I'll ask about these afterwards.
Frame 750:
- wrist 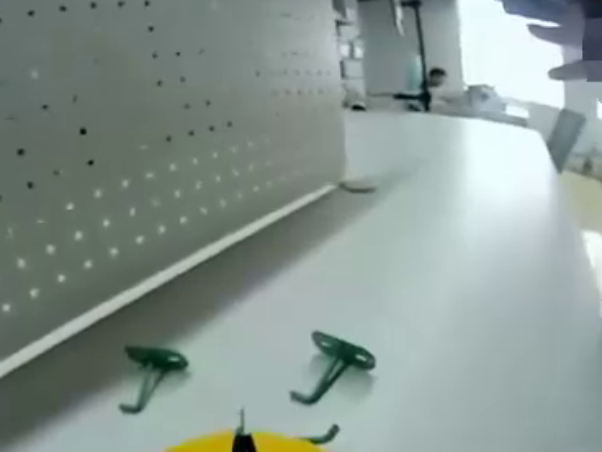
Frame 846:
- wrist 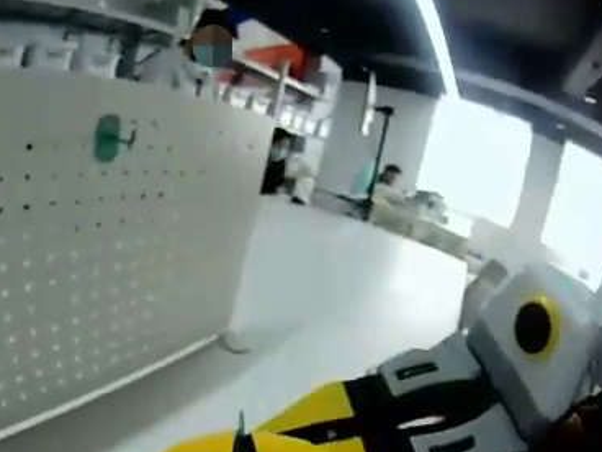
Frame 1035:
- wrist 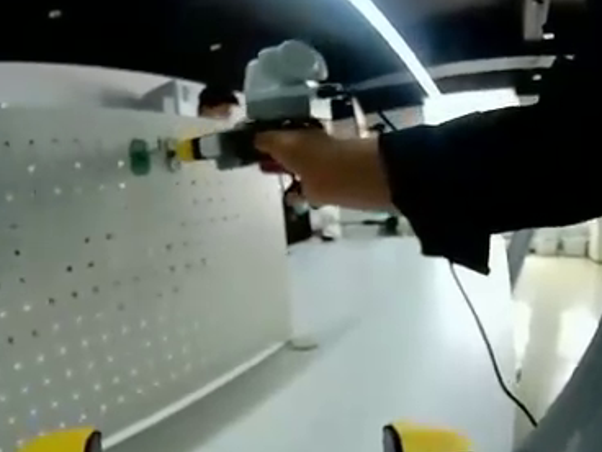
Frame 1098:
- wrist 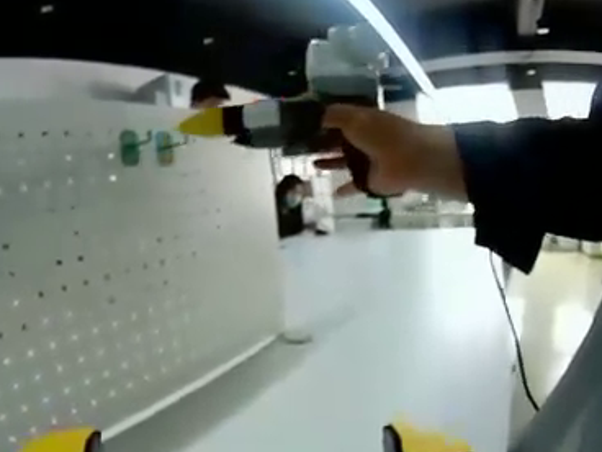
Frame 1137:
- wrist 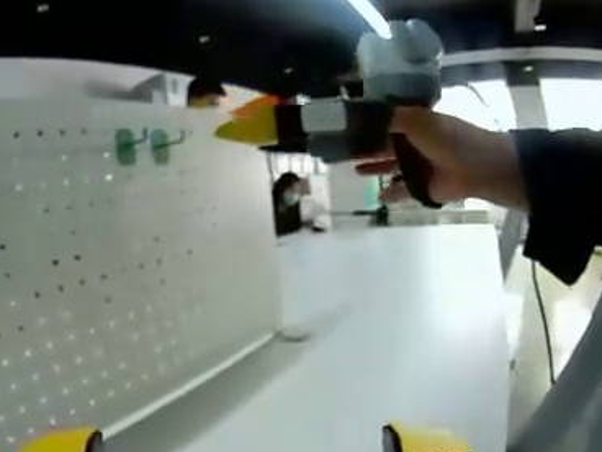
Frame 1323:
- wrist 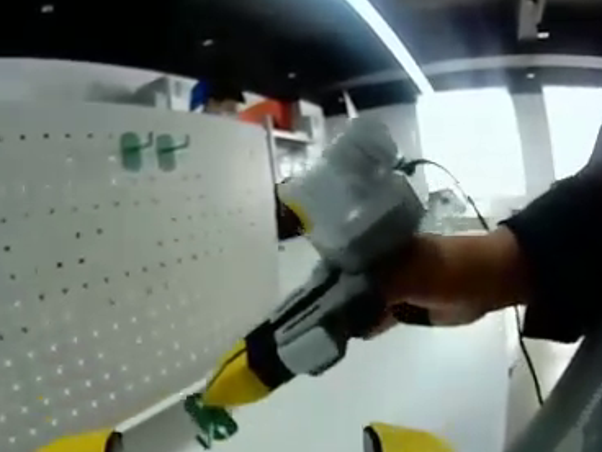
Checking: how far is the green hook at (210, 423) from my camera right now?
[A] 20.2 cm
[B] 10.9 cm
[A] 20.2 cm
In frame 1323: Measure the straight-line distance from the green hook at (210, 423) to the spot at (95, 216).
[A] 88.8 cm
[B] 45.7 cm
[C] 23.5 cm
[C] 23.5 cm
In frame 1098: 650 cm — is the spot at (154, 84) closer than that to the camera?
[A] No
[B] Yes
[B] Yes
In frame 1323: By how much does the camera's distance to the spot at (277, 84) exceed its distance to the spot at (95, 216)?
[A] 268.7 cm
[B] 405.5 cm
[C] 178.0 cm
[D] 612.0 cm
[B] 405.5 cm
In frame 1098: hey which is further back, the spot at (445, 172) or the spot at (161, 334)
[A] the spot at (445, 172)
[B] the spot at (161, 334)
[B] the spot at (161, 334)
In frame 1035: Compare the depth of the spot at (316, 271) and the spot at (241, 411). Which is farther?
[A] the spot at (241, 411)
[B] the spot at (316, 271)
[B] the spot at (316, 271)
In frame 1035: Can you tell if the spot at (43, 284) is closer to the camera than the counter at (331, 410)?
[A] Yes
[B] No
[A] Yes
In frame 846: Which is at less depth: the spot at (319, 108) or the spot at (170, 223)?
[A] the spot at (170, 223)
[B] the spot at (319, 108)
[A] the spot at (170, 223)
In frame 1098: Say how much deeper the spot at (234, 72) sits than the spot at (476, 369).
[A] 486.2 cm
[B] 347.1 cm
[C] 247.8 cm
[B] 347.1 cm
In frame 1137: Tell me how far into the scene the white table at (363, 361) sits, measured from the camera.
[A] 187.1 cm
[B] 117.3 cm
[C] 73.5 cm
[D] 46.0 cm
[D] 46.0 cm
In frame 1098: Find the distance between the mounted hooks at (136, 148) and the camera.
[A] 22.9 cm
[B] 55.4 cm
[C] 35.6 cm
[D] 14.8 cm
[C] 35.6 cm
